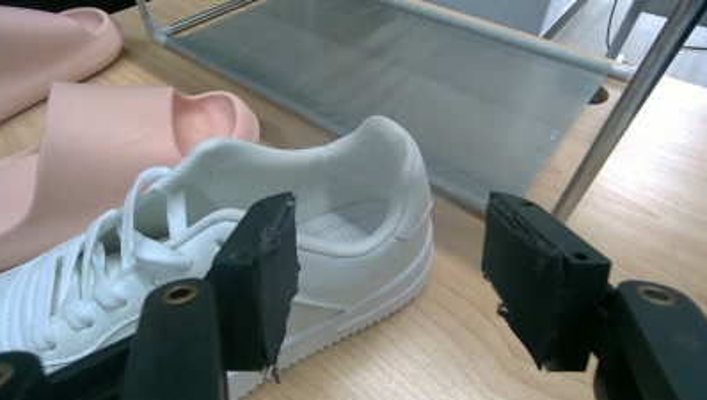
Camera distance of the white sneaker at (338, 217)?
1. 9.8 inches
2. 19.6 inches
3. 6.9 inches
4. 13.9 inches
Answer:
1
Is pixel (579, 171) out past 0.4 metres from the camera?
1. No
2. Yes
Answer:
1
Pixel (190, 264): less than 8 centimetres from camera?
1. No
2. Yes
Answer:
1
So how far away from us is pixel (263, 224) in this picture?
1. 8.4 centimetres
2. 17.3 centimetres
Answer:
1
